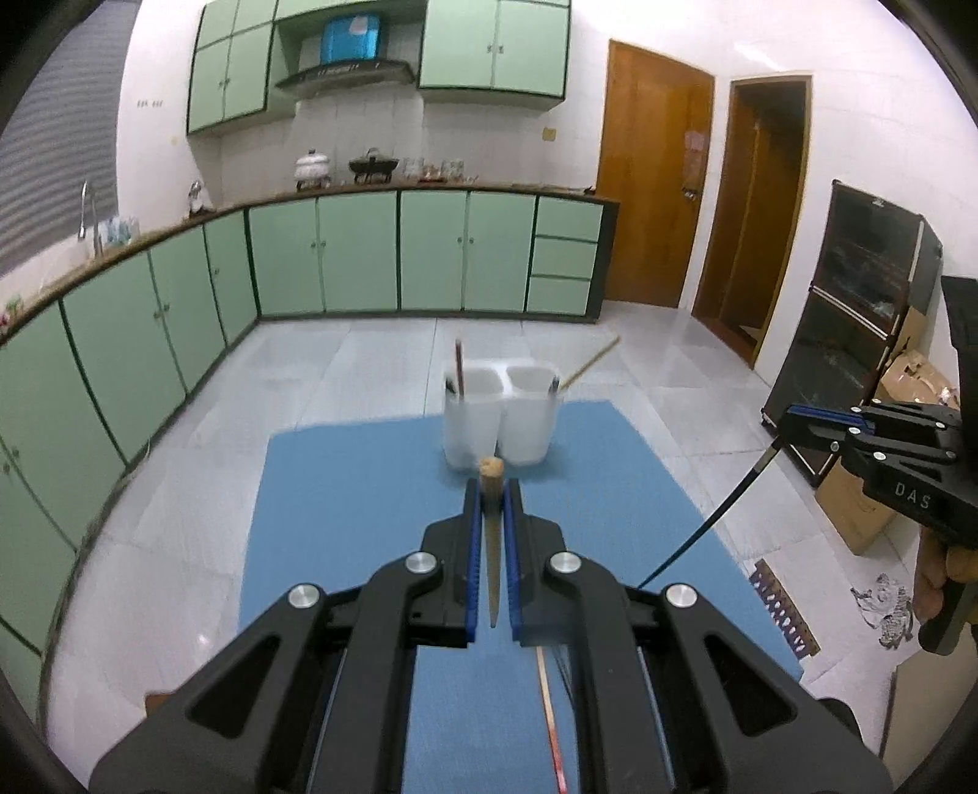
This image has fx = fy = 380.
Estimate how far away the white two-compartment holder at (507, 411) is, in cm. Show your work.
True size ≈ 14.0 cm
Edge pixels: (444, 414), (557, 414)
Size in the image = 557 − 444 = 113 px
Depth = focal length × true size / size in the image = 380 × 14.0 / 113 = 47.1 cm
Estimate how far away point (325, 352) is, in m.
1.757
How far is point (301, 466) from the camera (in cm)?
46.6
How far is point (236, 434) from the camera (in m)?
1.203
